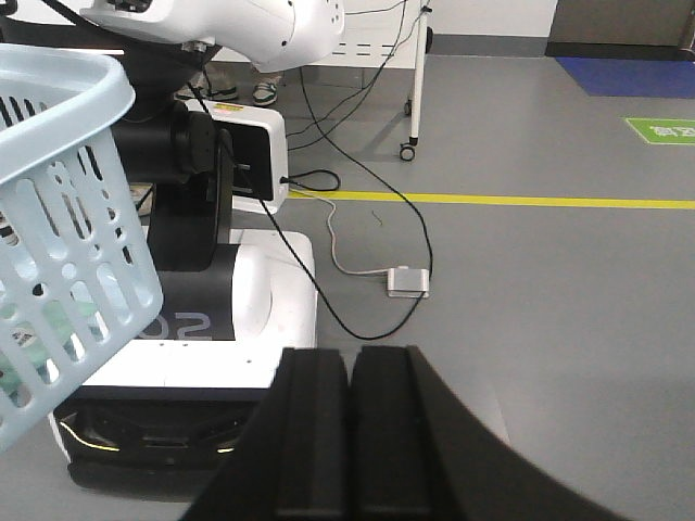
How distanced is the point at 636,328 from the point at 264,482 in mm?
1485

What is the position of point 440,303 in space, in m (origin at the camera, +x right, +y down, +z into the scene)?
(0.249, 0.165, 1.424)

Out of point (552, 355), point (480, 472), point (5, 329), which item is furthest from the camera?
point (552, 355)

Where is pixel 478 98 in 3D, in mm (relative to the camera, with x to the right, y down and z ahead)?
(657, -723, 2673)

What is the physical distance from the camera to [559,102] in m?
2.676

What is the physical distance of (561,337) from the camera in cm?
132.5

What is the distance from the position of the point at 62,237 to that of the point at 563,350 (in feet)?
4.076

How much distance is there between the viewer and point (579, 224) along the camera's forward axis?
1742mm

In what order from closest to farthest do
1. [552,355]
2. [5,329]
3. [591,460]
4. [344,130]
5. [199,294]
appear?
[5,329], [199,294], [591,460], [552,355], [344,130]

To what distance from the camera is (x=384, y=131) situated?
231.4 cm

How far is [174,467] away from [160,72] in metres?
0.698

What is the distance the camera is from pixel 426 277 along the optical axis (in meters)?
1.468

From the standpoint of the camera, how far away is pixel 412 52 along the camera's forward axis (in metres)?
2.234

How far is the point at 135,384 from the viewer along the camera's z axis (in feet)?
2.794

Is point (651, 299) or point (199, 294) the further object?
point (651, 299)

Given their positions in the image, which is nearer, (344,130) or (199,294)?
(199,294)

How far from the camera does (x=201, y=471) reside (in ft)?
3.221

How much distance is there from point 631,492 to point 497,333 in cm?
44.2

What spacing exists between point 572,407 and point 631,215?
91.9 centimetres

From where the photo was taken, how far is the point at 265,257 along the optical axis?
2.998 ft

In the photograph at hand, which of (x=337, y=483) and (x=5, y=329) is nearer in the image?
(x=337, y=483)

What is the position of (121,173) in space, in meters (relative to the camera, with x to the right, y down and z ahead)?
(-0.130, -0.040, 0.307)

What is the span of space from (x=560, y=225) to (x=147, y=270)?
1.619 meters
